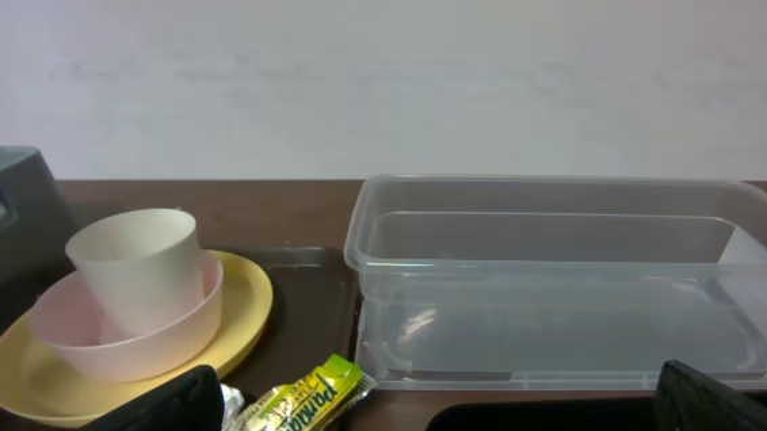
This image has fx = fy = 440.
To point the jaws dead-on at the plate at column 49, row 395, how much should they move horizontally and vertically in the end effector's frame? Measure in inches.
To line the gripper up with the plate at column 49, row 395 in its own frame, it should move 9.7 in to the left and 5.4 in down.
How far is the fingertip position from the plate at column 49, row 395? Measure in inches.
About 12.5 in from the plate at column 49, row 395.
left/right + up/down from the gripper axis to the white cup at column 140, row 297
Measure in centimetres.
Shift 18.8 cm to the left and 7.8 cm down.
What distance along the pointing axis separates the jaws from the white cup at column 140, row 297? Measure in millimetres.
168 mm from the fingertips.
